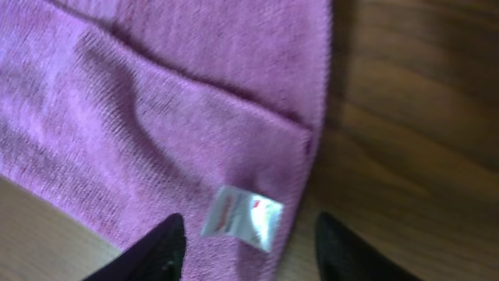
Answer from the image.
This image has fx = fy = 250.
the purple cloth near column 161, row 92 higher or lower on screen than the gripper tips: higher
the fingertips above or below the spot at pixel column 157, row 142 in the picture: below
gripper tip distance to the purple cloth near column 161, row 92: 8 centimetres
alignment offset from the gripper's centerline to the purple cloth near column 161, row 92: 4 centimetres left, then 4 centimetres up
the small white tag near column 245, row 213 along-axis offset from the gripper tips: 2 centimetres
